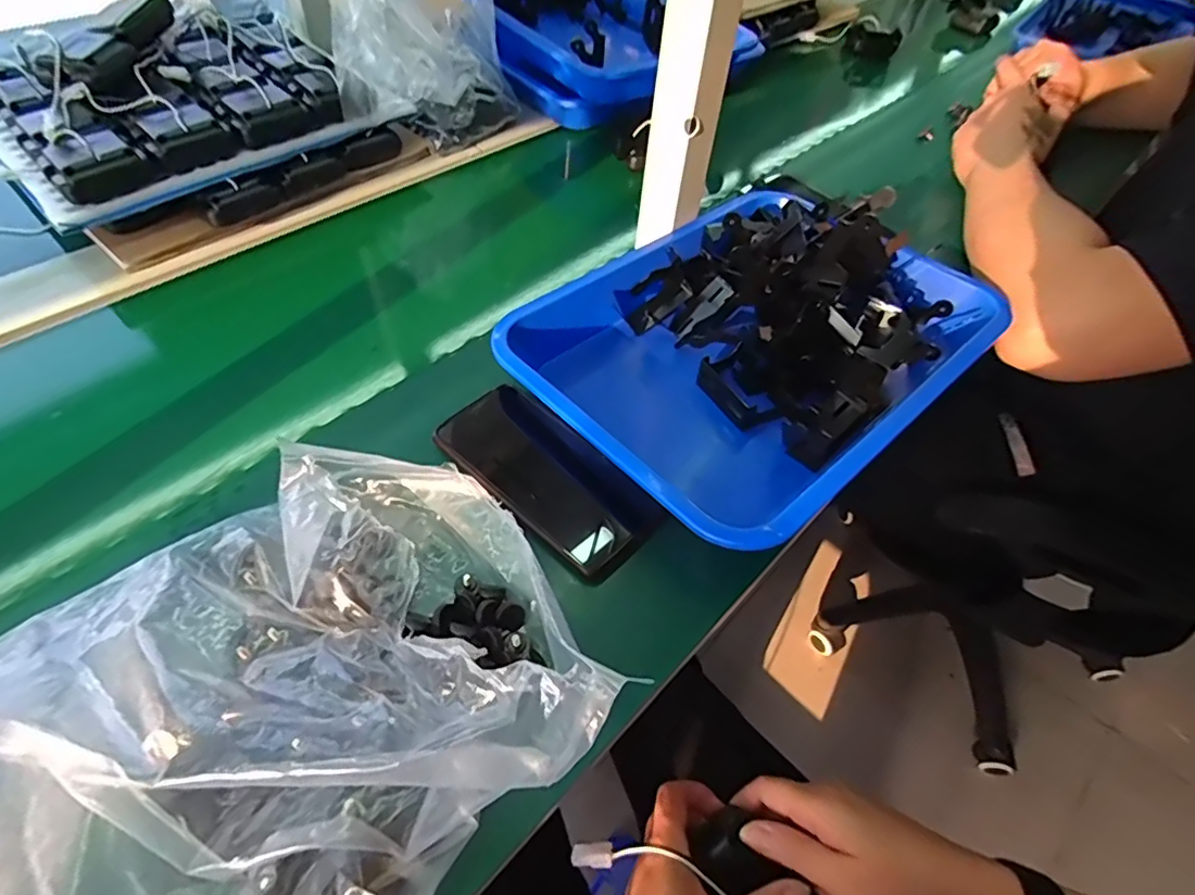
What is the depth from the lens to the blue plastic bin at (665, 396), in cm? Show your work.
Opposite edges: (654, 501), (913, 248)
Real size parallel to the image plane ≈ 29.3 cm
Size in pixels = √((913 − 654)² + (501 − 248)²) = 362 px
Focal length ≈ 610 px
Distance = focal length × real size / size in pixels = 610 × 29.3 / 362 = 49.4 cm
